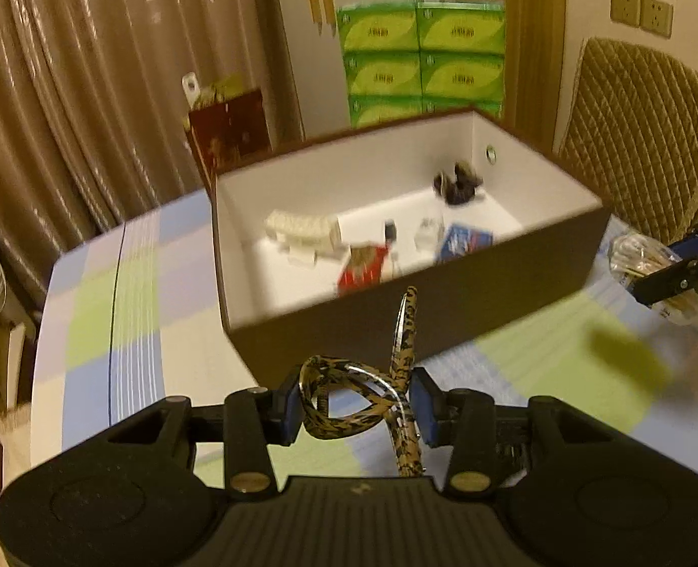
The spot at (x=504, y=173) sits 43.1 cm from the camera.
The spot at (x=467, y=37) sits 45.4 cm from the camera.
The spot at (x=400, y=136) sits 43.7 cm from the camera.
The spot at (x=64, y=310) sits 43.5 cm from the camera.
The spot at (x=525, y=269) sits 28.5 cm from the camera.
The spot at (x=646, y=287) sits 17.8 cm from the camera.
